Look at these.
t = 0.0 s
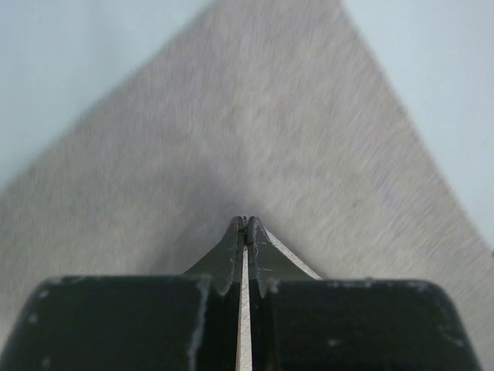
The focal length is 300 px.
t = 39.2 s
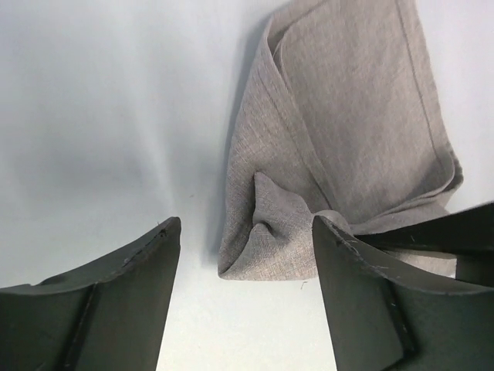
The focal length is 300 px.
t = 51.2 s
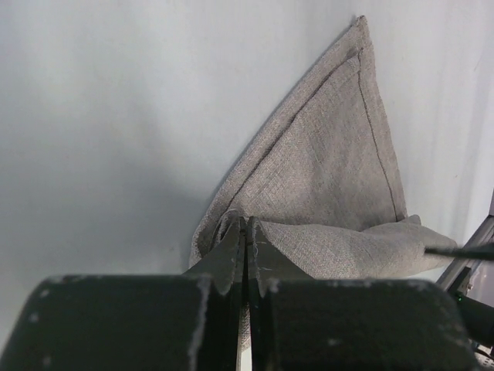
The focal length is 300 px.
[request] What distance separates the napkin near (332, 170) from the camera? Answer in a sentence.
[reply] The camera sees the napkin near (332, 170) at a depth of 7.7 inches.
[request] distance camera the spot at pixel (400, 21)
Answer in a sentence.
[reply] The distance between the lens and the spot at pixel (400, 21) is 8.6 inches.
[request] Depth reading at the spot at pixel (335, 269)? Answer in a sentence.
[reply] From the viewpoint of this photo, the spot at pixel (335, 269) is 6.7 inches away.
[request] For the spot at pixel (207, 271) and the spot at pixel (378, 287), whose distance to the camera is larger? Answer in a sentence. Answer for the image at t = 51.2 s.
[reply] Comparing the spot at pixel (207, 271) with the spot at pixel (378, 287), the object at greater depth is the spot at pixel (207, 271).
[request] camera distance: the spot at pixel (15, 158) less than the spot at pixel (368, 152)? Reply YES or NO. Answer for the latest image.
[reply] YES
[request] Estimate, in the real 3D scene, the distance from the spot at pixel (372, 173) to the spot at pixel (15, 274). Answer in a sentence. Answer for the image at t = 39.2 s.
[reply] Between the spot at pixel (372, 173) and the spot at pixel (15, 274), the distance is 9.4 inches.
